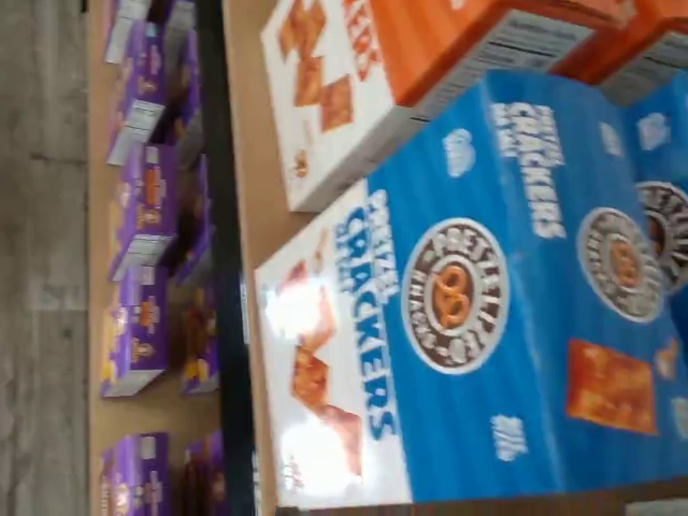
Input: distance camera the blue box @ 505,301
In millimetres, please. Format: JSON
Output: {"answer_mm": 213}
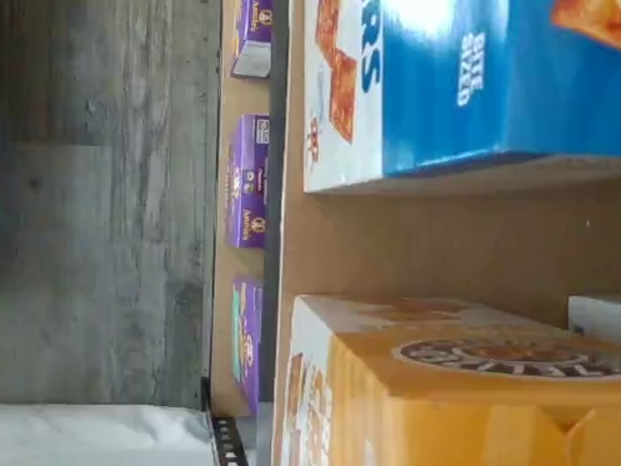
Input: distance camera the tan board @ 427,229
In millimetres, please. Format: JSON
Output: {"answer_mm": 343}
